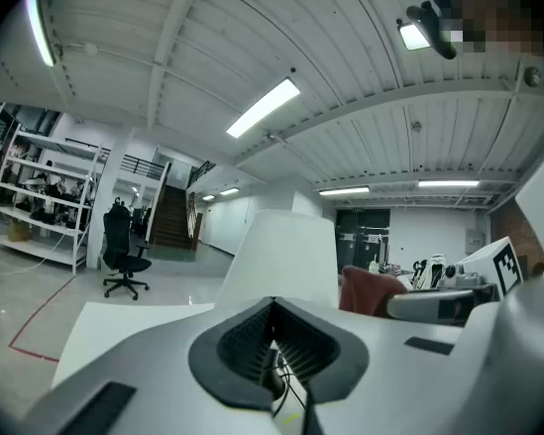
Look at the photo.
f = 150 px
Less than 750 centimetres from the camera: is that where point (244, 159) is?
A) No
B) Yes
B
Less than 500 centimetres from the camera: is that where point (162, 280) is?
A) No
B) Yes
B
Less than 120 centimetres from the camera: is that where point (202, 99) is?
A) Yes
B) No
B
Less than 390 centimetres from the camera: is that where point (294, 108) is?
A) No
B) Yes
B
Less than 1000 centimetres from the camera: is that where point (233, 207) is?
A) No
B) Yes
B
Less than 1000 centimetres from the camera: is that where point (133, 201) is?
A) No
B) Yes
B
